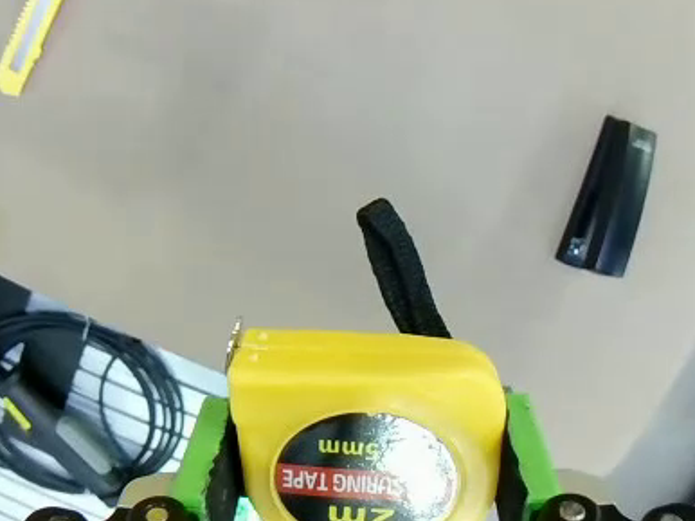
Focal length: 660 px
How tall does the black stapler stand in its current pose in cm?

Its top is 5.3 centimetres up.

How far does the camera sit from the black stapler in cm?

Roughly 44.9 centimetres.

